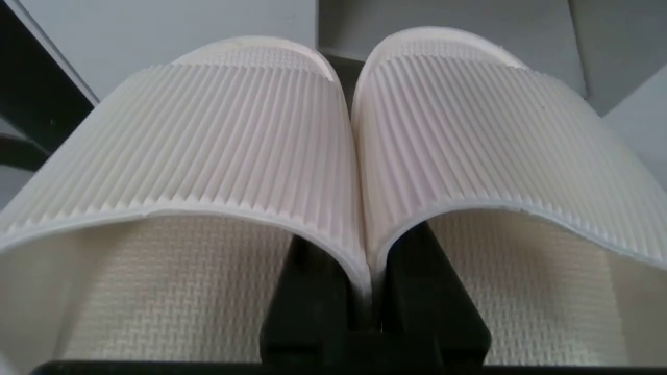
<question>Does point x=307, y=36 lie beyond 60 cm of the camera? Yes or no?</question>
<answer>no</answer>
